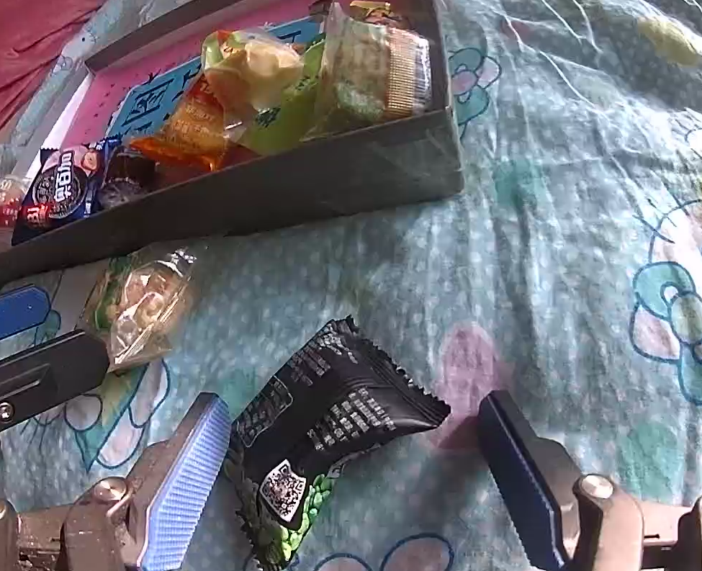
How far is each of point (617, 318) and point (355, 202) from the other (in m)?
0.10

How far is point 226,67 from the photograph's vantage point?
169mm

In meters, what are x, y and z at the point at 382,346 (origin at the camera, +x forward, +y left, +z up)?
(0.140, -0.010, -0.019)

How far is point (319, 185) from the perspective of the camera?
0.503 feet

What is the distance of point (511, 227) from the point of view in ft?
0.46

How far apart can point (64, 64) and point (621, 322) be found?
2.116ft

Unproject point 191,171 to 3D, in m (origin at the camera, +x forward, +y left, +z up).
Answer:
(0.192, 0.074, 0.053)

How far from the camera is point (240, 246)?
17.6 centimetres

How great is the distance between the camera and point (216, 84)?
0.567ft

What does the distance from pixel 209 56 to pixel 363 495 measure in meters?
0.19

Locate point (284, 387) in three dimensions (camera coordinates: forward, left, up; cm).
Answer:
(12.9, 2.0, -3.1)

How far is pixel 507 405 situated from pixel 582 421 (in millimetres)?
24

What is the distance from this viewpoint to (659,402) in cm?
9.8

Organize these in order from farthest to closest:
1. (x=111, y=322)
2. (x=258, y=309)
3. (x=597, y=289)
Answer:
(x=258, y=309) > (x=111, y=322) > (x=597, y=289)

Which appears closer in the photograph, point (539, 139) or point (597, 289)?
point (597, 289)

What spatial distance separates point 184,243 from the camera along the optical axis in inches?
7.10

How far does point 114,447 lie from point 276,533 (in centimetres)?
8.8

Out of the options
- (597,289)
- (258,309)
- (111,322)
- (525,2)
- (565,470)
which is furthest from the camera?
(525,2)

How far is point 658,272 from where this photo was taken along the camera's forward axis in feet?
0.38

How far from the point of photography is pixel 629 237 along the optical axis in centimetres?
12.4

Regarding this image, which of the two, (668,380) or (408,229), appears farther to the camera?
(408,229)

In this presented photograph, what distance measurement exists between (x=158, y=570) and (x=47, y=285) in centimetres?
19.8

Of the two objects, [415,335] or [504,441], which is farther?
[415,335]
